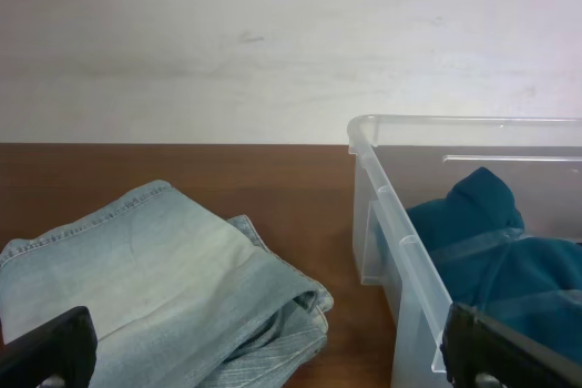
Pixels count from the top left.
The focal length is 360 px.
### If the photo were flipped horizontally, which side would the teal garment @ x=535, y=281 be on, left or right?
Left.

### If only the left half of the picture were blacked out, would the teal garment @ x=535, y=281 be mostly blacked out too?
No.

